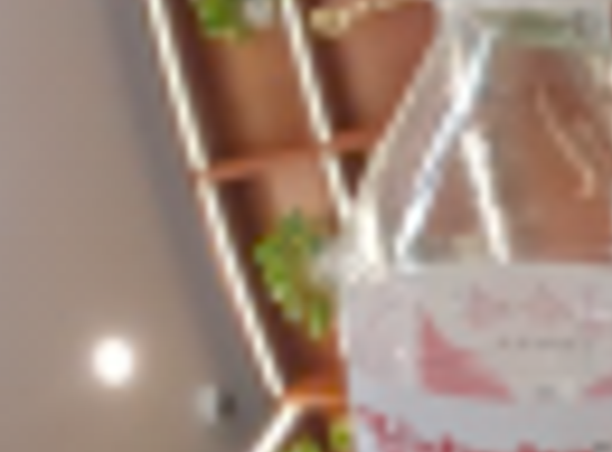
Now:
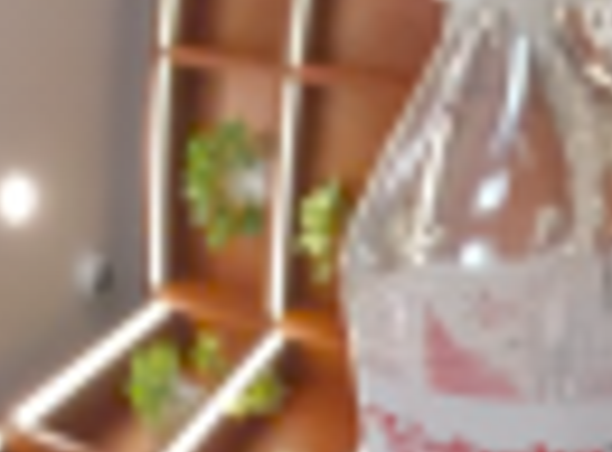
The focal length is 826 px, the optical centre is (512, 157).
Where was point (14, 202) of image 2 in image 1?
[112, 363]
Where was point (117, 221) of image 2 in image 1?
[218, 345]
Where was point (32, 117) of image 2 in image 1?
[101, 280]
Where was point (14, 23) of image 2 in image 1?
[49, 201]
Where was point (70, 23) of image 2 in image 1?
[103, 181]
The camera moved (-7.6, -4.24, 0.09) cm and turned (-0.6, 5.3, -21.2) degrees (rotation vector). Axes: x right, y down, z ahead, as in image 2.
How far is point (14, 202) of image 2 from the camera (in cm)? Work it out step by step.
Same point in image 1: (112, 363)
Lens distortion: too large to triangulate
Depth ≈ 197.3 cm
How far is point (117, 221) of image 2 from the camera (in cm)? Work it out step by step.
Same point in image 1: (218, 345)
Lens distortion: too large to triangulate
Depth ≈ 248.7 cm
